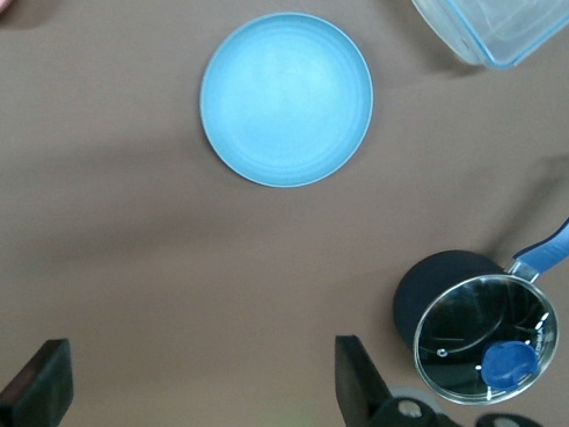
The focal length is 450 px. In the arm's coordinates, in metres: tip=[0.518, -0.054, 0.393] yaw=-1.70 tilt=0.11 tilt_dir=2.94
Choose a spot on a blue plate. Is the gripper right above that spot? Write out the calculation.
Blue plate: at (287, 99)
Where the gripper would land: (224, 158)
Offset right in the image ≈ 0.076 m
Offset up in the image ≈ 0.069 m
Image right, in the arm's axes = (cos(yaw), sin(yaw)) = (cos(-1.70), sin(-1.70)) = (-0.129, -0.992)
Image up, in the arm's axes = (-sin(yaw), cos(yaw)) = (0.992, -0.129)
Move = offset right × image right + offset up × image up = 0.076 × (-0.129, -0.992) + 0.069 × (0.992, -0.129) = (0.059, -0.084) m
New position = tip + move = (0.518, -0.054) + (0.059, -0.084) = (0.577, -0.138) m
Distance to move = √(0.059² + (-0.084)²) = 0.103 m
Lined up (within 0.02 m)? 0.103 ≥ 0.02, so no
